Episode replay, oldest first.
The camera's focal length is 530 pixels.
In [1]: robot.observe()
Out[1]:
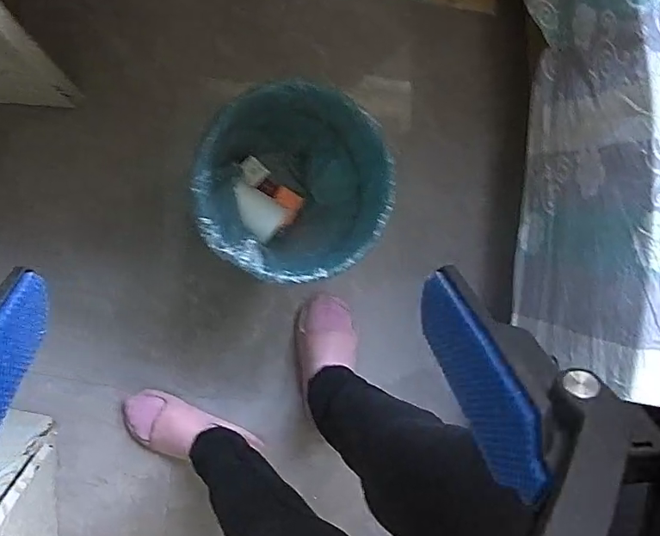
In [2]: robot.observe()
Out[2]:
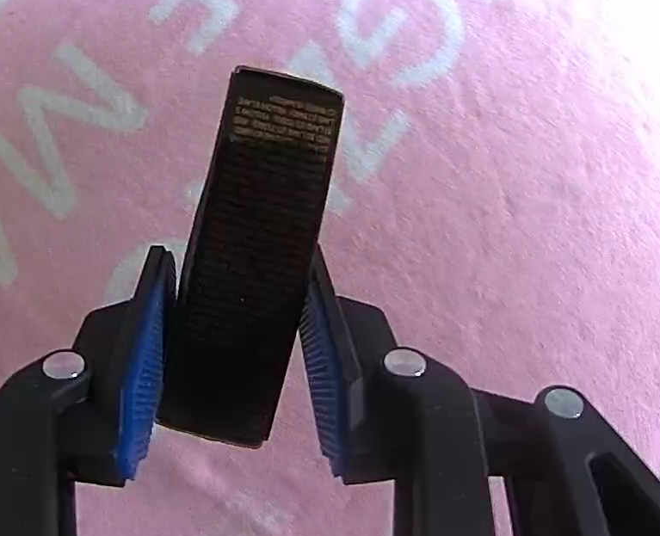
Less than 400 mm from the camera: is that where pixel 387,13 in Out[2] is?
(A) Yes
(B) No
A
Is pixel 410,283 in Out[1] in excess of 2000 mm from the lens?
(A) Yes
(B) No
B
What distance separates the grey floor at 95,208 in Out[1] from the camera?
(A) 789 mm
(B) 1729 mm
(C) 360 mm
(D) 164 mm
A
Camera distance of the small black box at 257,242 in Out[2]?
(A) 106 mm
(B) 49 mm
A
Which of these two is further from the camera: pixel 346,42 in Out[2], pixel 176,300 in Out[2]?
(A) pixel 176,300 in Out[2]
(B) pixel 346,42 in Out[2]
B
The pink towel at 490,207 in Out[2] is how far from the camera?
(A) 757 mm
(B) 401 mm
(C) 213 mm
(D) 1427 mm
C
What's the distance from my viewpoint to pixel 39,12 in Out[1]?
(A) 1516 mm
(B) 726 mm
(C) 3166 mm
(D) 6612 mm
B
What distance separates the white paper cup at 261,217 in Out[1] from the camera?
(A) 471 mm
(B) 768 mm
B
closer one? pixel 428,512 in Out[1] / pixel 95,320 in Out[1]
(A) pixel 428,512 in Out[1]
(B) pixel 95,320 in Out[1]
A
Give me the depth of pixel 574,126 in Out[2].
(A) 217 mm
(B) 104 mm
A
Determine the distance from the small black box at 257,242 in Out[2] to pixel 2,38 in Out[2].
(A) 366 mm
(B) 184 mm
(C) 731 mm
B
